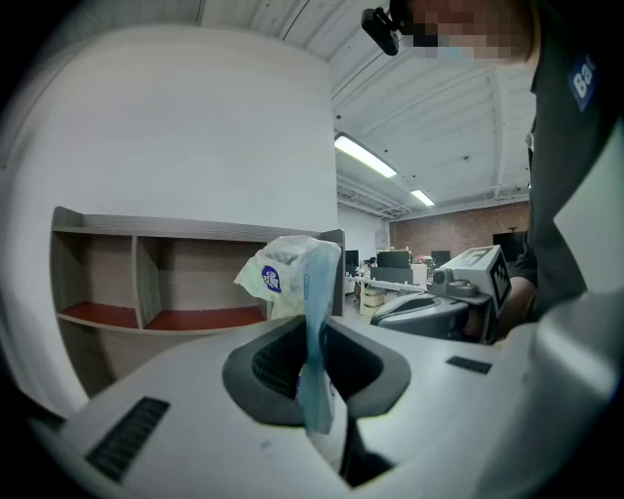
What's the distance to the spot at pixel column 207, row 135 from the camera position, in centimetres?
Its depth is about 36.5 cm.
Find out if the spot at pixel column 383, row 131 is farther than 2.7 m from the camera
No
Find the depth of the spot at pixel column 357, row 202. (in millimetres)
It's roughly 4377 mm from the lens.
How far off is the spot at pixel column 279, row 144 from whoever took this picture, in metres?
Roughly 0.511 m from the viewpoint.
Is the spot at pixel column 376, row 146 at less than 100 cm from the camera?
No
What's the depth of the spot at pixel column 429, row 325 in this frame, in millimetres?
Looks like 114 mm.
